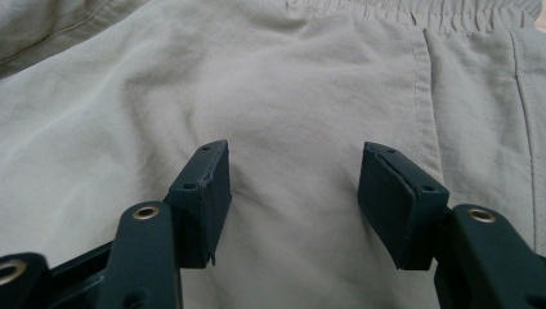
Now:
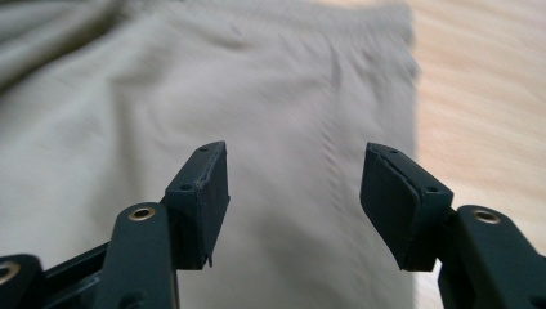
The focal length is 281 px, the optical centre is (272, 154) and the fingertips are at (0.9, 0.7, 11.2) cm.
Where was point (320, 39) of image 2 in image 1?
[406, 19]
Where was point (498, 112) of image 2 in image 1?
out of view
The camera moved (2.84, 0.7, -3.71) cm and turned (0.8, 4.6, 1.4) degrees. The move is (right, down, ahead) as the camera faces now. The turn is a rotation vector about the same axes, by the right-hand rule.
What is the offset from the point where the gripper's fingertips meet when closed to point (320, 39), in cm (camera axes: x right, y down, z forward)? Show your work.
Match in image 1: (406, 19)
Lens distortion: small
With the camera's turn undone = (406, 19) rotated by (-0.8, -4.6, -1.4) degrees = (375, 25)
Shift in x = 375 − 320 = 55 px
Pixels from centre = 375 − 272 = 103 px
Depth = (focal length × move right − pixels from centre × move ahead) ÷ shift = (281 × 2.84 − 103 × (-3.71)) ÷ 55 = (798.04 − (-382.13)) ÷ 55 = 1180.17 ÷ 55 = 21.5 cm
Right of the camera = (x − centre x) × depth ÷ focal length = (320 − 272) × 21.5 ÷ 281 = 3.7 cm
Down from the camera = (y − centre y) × depth ÷ focal length = (39 − 154) × 21.5 ÷ 281 = -8.8 cm
From the fingertips = (right, down, depth) − fingertips = (3.7, -8.8, 21.5) − (0.9, 0.7, 11.2) = (2.8, -9.5, 10.3) cm
If I closed now, would that point be between the fingertips? no
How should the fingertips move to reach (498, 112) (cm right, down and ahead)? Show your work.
Match in image 1: out of view, so can't triangulate
Depth ≈ 18.8 cm
Right of the camera ≈ 15.3 cm
Down from the camera ≈ -2.8 cm
From the fingertips = (right, down, depth) − fingertips = (15.3, -2.8, 18.8) − (0.9, 0.7, 11.2) = (14.4, -3.5, 7.6) cm
If I closed now, would that point be between the fingertips? no
